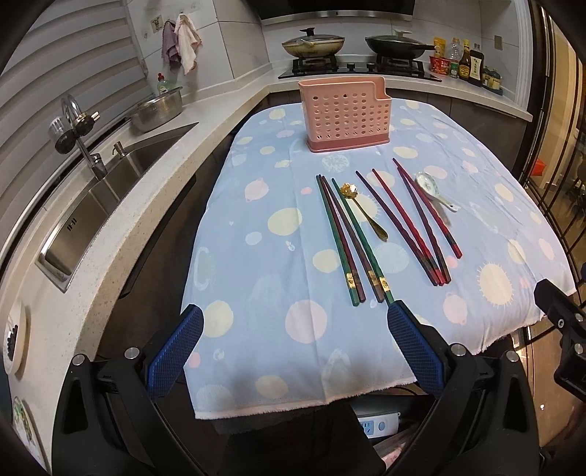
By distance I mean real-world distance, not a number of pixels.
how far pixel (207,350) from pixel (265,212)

It comes to 21.9 cm.

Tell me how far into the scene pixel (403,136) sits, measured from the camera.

It's about 45.7 cm away.

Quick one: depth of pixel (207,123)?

54.3 cm or so.

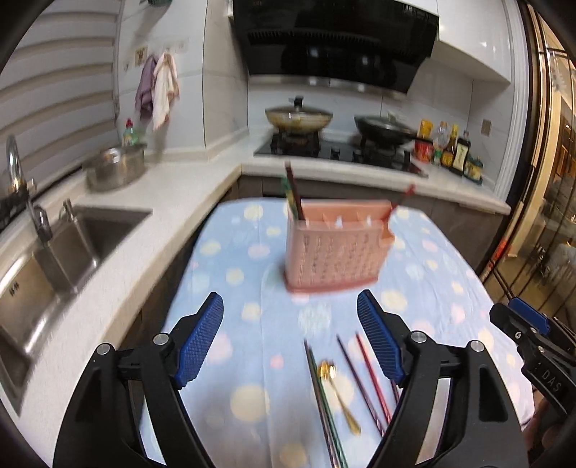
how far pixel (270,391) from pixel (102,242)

It comes to 62.6 cm.

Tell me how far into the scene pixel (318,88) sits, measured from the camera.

It's about 106.6 cm away.

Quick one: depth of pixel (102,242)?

49.5 cm or so.

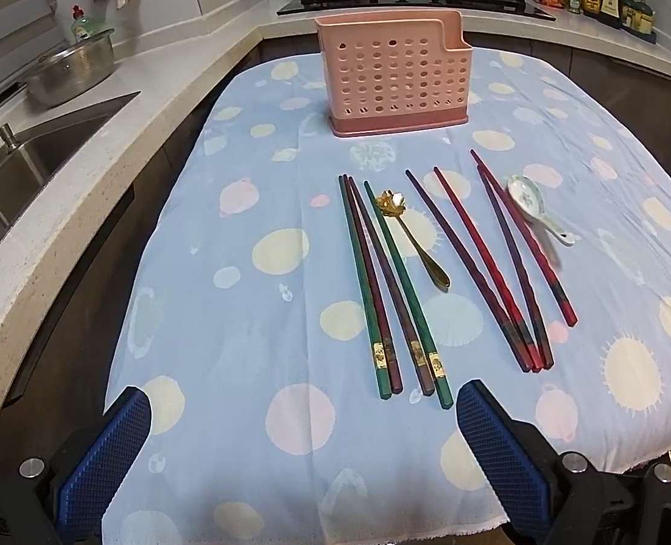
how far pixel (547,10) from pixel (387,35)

It comes to 96.7 cm.

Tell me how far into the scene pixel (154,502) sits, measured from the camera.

It's about 19.2 cm away.

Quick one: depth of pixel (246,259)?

32.6 cm or so.

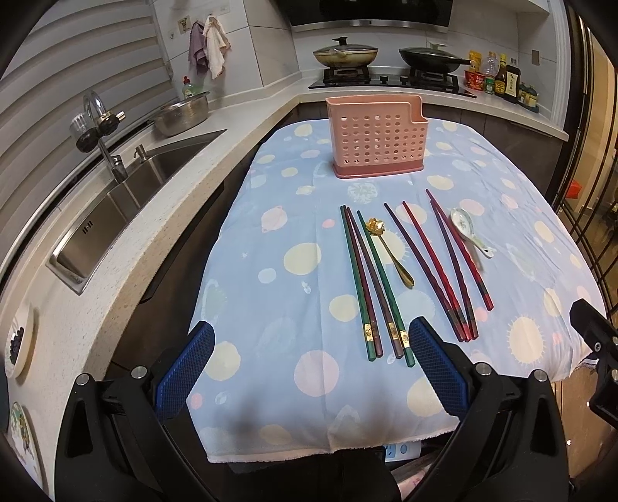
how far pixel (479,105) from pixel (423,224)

It comes to 79.9 cm.

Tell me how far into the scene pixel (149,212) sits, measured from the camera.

It's about 36.0 cm away.

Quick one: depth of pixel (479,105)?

63.3 cm or so.

